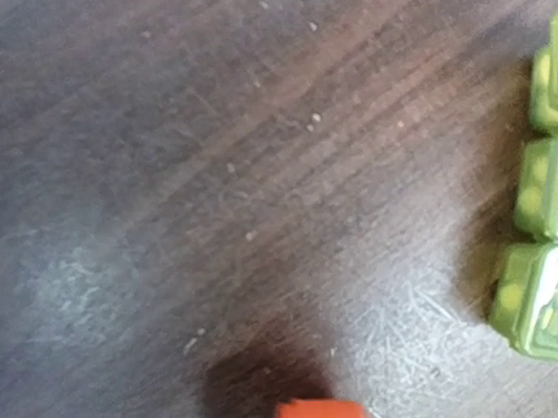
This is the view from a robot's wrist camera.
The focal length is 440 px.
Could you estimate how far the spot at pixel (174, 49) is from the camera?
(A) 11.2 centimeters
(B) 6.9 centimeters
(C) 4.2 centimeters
(A)
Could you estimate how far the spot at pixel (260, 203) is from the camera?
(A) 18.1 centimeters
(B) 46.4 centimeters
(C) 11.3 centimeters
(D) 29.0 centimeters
(C)
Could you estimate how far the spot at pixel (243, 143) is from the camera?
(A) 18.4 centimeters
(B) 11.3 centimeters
(B)
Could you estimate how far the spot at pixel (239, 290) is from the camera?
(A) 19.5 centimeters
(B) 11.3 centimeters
(B)
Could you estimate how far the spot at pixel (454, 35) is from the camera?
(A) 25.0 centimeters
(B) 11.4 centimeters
(B)
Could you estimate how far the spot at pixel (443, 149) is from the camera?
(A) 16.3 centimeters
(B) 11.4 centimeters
(B)
